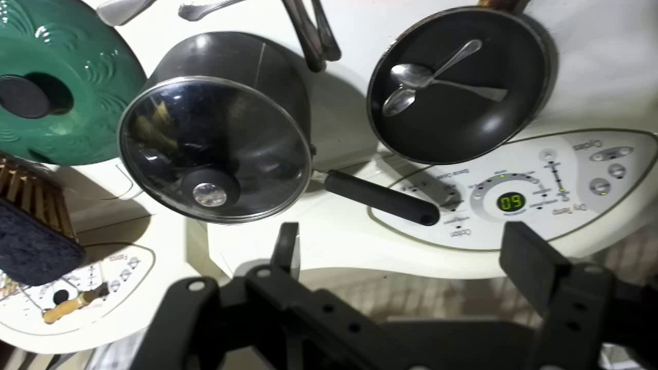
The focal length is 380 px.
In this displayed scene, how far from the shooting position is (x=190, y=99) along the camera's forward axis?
13.26 inches

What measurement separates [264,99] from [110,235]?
44.5 centimetres

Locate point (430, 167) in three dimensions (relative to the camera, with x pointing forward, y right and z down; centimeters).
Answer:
(51.6, 13.5, -2.7)

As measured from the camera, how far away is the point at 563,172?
477 mm

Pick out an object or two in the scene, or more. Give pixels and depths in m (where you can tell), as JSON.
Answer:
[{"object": "black frying pan", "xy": [458, 118], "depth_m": 0.487}, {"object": "glass lid", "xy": [226, 135]}]

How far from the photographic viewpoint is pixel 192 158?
38.2cm

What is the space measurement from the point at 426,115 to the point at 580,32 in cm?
18.7

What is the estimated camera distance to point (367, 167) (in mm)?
546

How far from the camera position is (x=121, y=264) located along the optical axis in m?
0.601

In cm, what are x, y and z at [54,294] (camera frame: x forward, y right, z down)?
(60.3, -44.3, 17.1)

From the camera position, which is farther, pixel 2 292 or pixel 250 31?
pixel 2 292

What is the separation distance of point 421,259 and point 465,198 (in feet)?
0.328

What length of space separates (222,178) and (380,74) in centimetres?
21.1

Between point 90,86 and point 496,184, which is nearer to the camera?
point 90,86

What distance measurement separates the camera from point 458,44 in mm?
424

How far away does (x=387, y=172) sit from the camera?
0.534 meters

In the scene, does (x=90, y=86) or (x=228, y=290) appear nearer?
(x=228, y=290)

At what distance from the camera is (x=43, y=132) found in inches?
18.24
